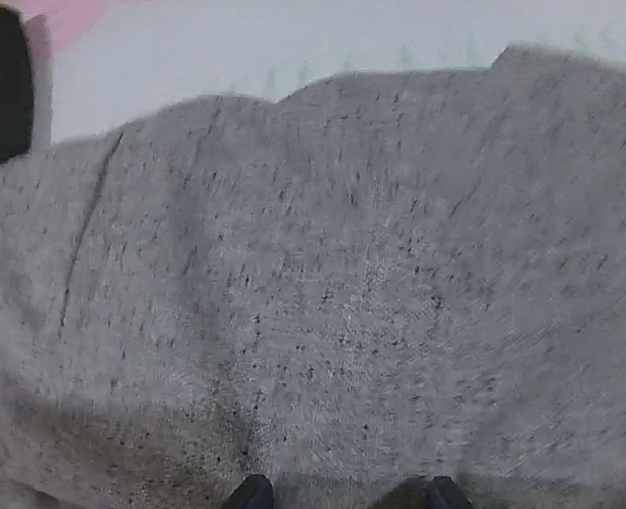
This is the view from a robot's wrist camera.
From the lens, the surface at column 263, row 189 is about 20.8 cm away.
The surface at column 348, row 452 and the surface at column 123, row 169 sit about 15.1 cm from each other.
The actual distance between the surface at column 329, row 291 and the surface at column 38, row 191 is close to 17.1 cm.
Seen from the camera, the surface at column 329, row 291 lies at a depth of 18.4 cm.
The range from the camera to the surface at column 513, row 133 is 20.0 cm.
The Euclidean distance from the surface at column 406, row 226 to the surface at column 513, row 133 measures 5.6 cm.
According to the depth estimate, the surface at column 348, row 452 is 15.8 cm from the camera.
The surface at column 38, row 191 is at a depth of 27.1 cm.
